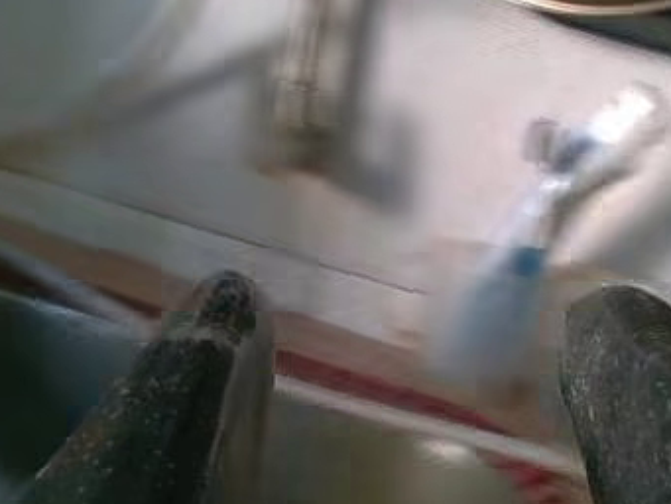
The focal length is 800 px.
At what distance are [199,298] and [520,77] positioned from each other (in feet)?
1.323

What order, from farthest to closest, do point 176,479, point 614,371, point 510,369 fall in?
point 510,369 → point 614,371 → point 176,479

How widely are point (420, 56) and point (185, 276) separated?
214mm

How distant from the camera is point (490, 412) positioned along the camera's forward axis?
43.3 centimetres

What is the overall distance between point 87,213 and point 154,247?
0.055m

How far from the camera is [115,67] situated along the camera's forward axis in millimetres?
528

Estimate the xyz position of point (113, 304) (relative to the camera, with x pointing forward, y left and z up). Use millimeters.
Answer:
(469, 131, -31)

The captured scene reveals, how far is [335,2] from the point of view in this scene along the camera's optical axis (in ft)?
1.548

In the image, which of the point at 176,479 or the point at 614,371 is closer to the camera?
the point at 176,479

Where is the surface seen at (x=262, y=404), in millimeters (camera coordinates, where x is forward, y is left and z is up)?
(91, 8, -18)

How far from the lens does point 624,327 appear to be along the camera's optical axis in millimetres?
85

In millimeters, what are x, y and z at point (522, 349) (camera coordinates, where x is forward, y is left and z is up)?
(427, -101, -53)

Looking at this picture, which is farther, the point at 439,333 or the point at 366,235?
the point at 366,235

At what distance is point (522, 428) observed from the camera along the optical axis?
0.415 metres

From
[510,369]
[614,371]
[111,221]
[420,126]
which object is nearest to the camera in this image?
[614,371]

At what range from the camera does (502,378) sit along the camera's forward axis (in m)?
0.432

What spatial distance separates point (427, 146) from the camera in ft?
1.582

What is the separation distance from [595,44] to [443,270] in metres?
0.154

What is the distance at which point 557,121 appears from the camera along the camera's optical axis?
458 millimetres

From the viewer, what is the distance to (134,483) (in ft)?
0.200

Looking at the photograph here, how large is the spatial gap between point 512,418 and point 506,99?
183mm

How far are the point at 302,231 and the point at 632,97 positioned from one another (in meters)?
0.225

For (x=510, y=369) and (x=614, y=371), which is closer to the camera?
(x=614, y=371)
